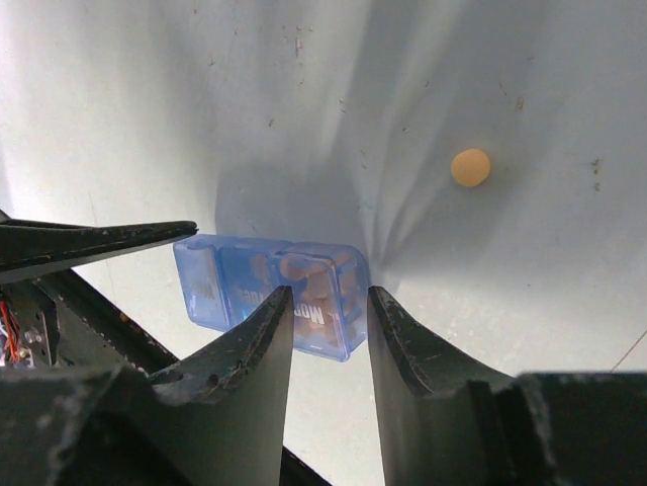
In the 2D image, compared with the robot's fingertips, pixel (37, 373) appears lower.
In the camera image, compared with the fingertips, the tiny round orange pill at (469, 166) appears higher.
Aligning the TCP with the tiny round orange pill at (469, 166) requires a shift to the right.
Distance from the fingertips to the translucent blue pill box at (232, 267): 1.7 inches.
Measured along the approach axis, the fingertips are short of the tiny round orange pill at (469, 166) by 0.5 inches.
